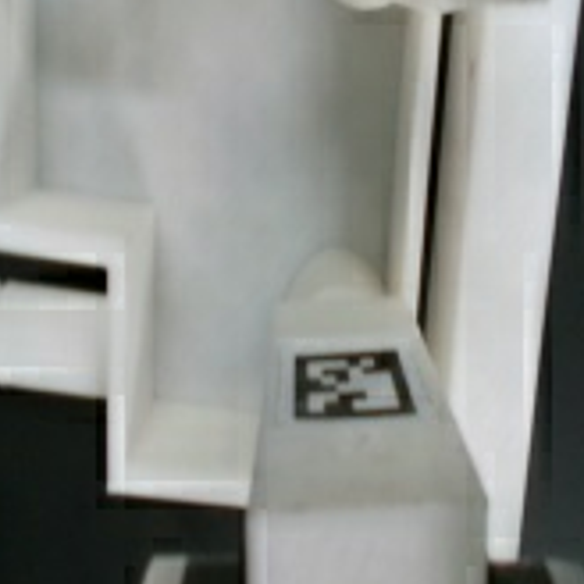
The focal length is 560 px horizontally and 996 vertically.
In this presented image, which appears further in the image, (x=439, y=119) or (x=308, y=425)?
(x=439, y=119)

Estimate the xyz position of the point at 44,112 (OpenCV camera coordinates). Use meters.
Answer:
(-0.064, -0.026, 0.153)

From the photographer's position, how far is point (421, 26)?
123 millimetres

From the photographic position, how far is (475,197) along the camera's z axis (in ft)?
0.412

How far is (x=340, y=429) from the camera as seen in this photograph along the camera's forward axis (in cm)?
8.2

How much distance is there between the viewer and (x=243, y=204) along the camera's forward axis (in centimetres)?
15.5

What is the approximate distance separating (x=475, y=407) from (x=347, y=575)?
7.3cm

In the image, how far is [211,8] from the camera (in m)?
0.148

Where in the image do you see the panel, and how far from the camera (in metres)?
(140, 197), 0.156 metres

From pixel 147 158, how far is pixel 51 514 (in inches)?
2.67

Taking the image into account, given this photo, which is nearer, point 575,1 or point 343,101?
point 575,1

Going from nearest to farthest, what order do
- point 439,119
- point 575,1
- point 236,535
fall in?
point 575,1 → point 439,119 → point 236,535

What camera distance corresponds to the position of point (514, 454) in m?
0.132

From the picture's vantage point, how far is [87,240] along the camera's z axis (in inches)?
5.18

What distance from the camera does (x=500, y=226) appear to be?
126 mm

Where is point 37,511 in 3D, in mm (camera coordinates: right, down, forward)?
(-75, 36, 171)

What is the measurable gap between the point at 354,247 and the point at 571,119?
63 mm
